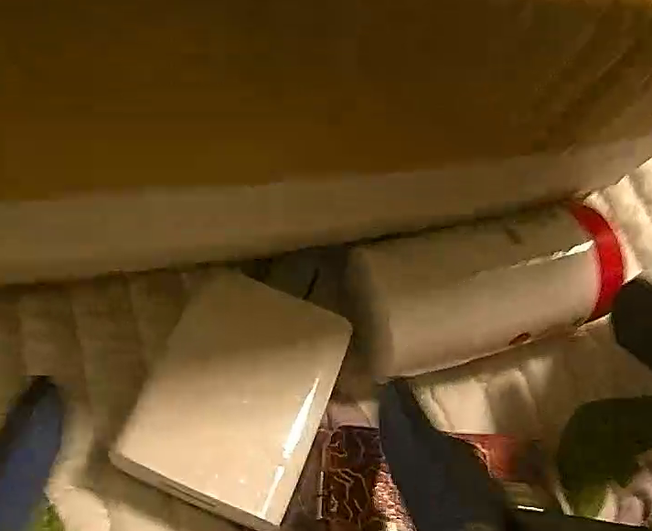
Compared with pixel 559,120, is pixel 636,155 farther from the camera?
Yep
Straight-line distance, the red cap at 601,261 to pixel 313,476? [inches] A rough figure will do.
About 4 inches, straight-line.
What distance is the red cap at 601,261 from the camera at? [inches] A rough figure will do.
That's 6 inches.
From the camera, how far is pixel 339,501? [inches] A rough figure will do.
Pixel 339,501 sits about 5 inches away.
Please tell me whether pixel 198,450 or pixel 93,288 is farther from the camera.
It would be pixel 93,288.
I need the actual distance from pixel 559,120 to pixel 294,387, not the on-screen one. [inches] A rough figure will do.
Straight line: 3 inches.
Pixel 294,387 closer than 4 inches to the lens?
Nope
Is pixel 313,476 at less than 2 inches from the camera?
Nope
